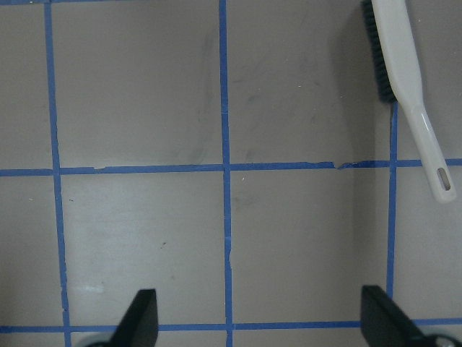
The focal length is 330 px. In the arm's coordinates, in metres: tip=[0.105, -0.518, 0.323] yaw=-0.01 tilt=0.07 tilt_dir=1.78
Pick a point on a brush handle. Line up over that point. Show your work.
Brush handle: at (438, 176)
Where the gripper would land: (245, 207)
Offset right in the image ~ 0.229 m
Offset up in the image ~ 0.044 m
Image right, in the arm's axes = (cos(yaw), sin(yaw)) = (cos(-0.01), sin(-0.01)) = (1.000, -0.010)
Image up, in the arm's axes = (-sin(yaw), cos(yaw)) = (0.010, 1.000)
Move = offset right * image right + offset up * image up = 0.229 * (1.000, -0.010) + 0.044 * (0.010, 1.000) = (0.229, 0.042) m
Target = tip + move = (0.105, -0.518) + (0.229, 0.042) = (0.334, -0.476) m
Distance to move = sqrt(0.229**2 + 0.042**2) = 0.233 m
Lined up to begin with (within 0.02 m)? 0.233 >= 0.02, so no
